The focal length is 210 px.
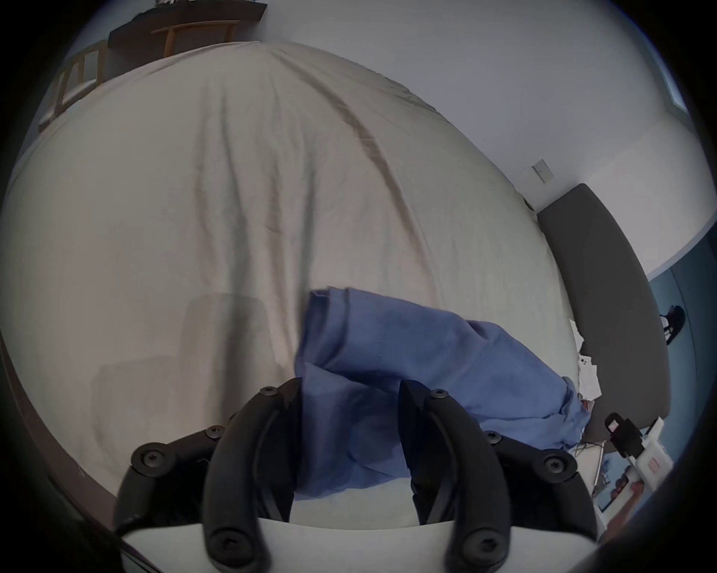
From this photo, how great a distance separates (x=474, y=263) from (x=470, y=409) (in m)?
0.195

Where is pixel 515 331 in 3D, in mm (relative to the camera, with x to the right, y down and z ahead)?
(239, 68, 265)

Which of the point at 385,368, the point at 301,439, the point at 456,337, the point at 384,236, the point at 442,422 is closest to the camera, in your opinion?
the point at 442,422

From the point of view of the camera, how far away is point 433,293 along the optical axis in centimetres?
19.4

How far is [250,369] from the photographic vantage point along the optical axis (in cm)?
10.2

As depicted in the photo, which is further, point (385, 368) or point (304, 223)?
point (304, 223)

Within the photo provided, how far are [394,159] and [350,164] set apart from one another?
0.335 feet

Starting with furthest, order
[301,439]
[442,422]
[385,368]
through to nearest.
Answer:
[385,368], [301,439], [442,422]

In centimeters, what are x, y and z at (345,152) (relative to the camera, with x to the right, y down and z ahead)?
(-1.5, -16.2, 22.2)

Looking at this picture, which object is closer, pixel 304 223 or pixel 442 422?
pixel 442 422

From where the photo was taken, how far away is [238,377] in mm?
97

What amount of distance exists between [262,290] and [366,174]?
0.177 m

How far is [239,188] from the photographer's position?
138 millimetres

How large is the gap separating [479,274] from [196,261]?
307 mm

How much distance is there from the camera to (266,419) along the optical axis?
0.064 m

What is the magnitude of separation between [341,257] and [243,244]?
71 millimetres

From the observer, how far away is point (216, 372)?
91 millimetres

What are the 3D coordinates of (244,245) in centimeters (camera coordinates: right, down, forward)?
(-7.6, -2.8, 12.5)

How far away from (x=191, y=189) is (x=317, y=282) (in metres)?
0.124

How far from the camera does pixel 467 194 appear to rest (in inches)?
15.04

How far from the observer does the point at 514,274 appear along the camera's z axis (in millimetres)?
346

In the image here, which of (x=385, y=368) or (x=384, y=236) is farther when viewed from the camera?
(x=384, y=236)

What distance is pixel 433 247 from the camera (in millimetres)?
226
